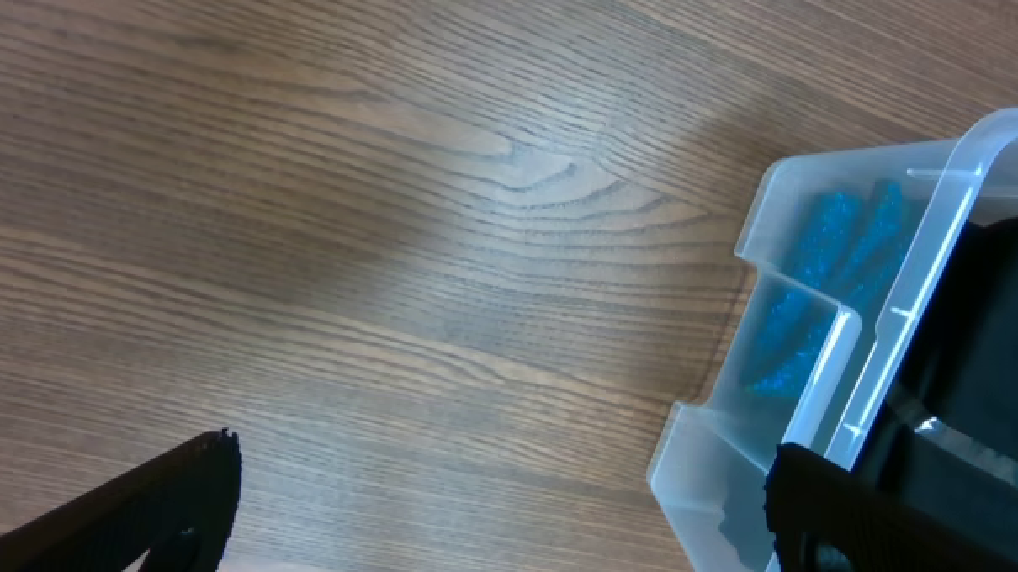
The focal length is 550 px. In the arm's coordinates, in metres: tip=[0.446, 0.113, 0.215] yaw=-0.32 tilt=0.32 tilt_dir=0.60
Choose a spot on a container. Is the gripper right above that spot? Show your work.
Container: pixel (963, 179)
Where the gripper would land: (421, 253)
Error right in the image ≈ 0.193 m
Error up in the image ≈ 0.048 m
Image right, in the arm's axes = (cos(yaw), sin(yaw)) = (cos(-0.32), sin(-0.32)) = (0.949, -0.315)
Image up, in the arm's axes = (-sin(yaw), cos(yaw)) = (0.315, 0.949)
Move = error right * image right + error up * image up = 0.193 * (0.949, -0.315) + 0.048 * (0.315, 0.949) = (0.198, -0.015) m
Target = tip + move = (0.446, 0.113) + (0.198, -0.015) = (0.644, 0.098) m
Length of the move = sqrt(0.198^2 + (-0.015)^2) = 0.199 m
Lined up (within 0.02 m)? 0.199 >= 0.02, so no
